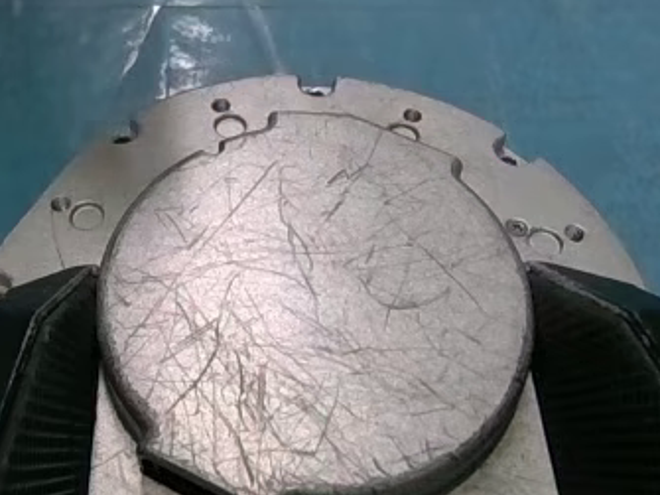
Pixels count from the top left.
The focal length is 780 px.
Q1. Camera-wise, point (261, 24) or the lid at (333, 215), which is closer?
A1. the lid at (333, 215)

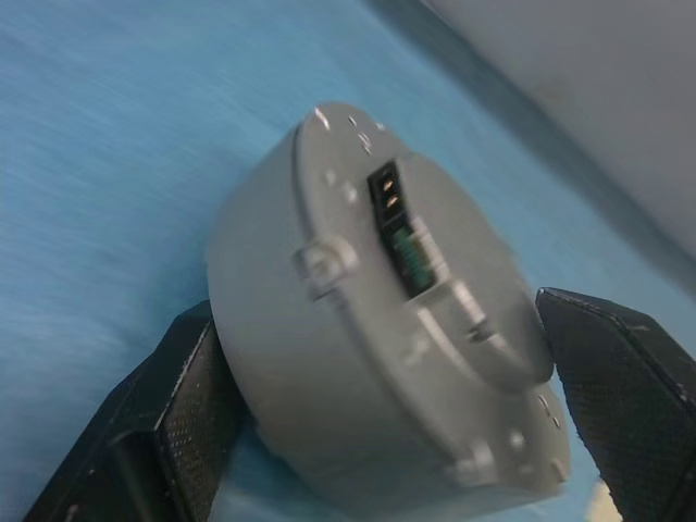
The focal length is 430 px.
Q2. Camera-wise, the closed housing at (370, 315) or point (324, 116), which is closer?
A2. the closed housing at (370, 315)

